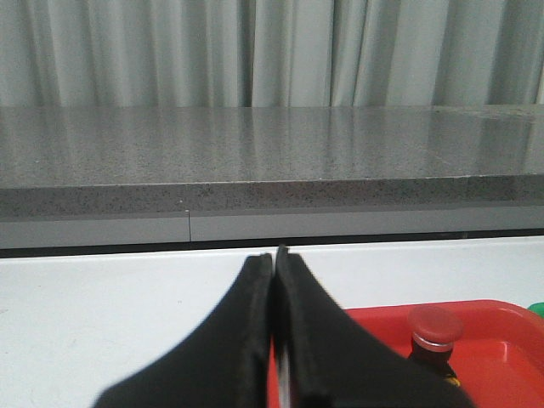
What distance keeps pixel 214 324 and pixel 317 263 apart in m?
0.476

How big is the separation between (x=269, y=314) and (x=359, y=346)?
0.098 ft

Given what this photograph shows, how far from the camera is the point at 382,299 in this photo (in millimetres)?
467

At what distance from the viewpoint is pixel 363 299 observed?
46.7 centimetres

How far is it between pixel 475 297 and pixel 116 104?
902mm

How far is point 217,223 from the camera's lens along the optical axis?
1.871 ft

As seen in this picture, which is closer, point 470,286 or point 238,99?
point 470,286

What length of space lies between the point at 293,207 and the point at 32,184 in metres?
0.333

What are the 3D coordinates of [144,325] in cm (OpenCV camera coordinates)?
(-13.0, 14.2, 42.5)

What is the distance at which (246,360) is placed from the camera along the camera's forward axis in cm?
6.5

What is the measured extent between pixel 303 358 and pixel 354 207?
52.3cm

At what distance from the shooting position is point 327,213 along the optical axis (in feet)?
1.910

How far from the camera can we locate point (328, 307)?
0.273ft

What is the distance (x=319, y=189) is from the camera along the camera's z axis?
0.558 meters

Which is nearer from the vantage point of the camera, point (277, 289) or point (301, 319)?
point (301, 319)

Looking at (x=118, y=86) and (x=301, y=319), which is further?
(x=118, y=86)

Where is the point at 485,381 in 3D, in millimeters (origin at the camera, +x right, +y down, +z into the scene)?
(180, 166, 355)

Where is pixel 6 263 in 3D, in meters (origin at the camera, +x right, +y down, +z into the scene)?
(-0.338, 0.099, 0.534)

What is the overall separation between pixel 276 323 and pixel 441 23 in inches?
41.93

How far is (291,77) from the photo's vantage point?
40.17 inches

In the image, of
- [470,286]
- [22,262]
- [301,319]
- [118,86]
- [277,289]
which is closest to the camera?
[301,319]

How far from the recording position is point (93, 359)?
1.253ft

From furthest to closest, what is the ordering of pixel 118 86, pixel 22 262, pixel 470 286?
pixel 118 86, pixel 22 262, pixel 470 286
